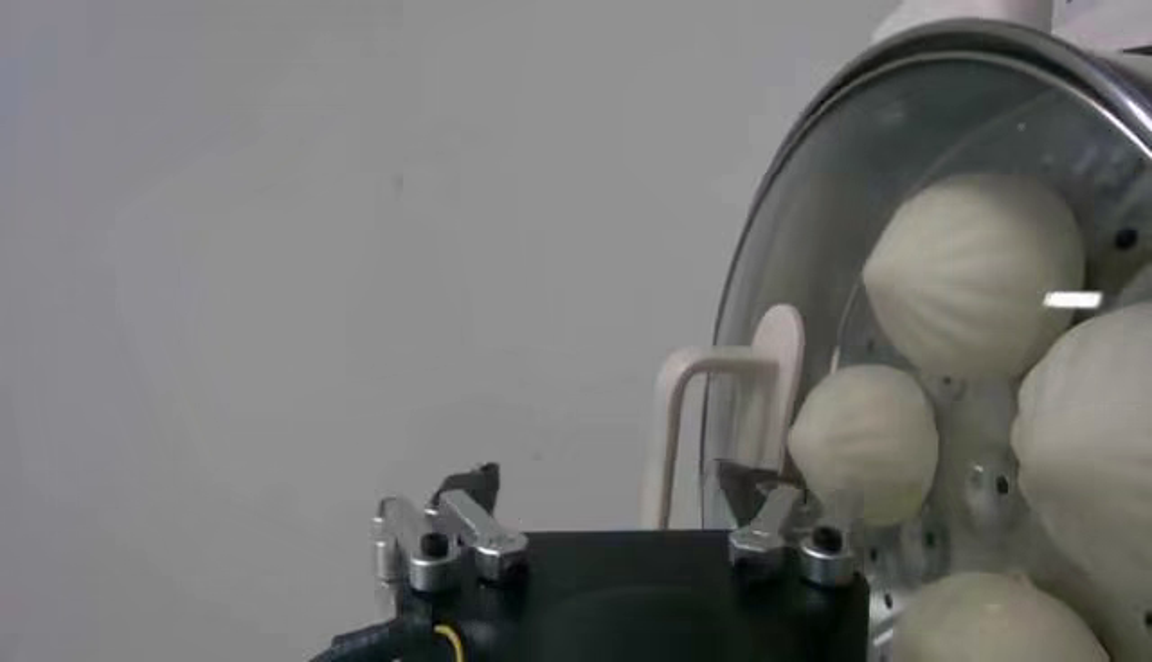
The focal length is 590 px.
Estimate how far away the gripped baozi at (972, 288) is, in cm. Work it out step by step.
Real size ~ 7.3 cm
Endpoints: (972, 175), (972, 376)
Size in pixels = 376 - 175 = 201 px
Distance = focal length * real size / size in pixels = 590 * 7.3 / 201 = 21.4 cm
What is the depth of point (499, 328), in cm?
51.3
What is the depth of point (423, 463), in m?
0.52
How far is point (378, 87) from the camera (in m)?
0.50
